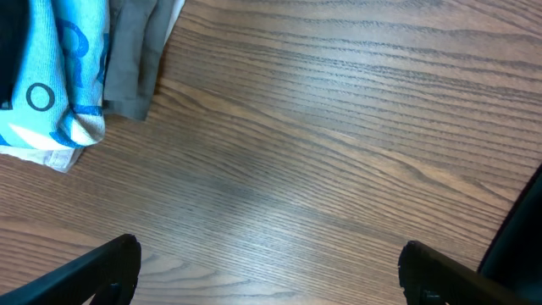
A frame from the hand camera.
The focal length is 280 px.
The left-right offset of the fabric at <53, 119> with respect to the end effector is 113 mm left.
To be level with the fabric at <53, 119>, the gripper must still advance 64 mm.
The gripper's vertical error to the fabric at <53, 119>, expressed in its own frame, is 26 mm up.
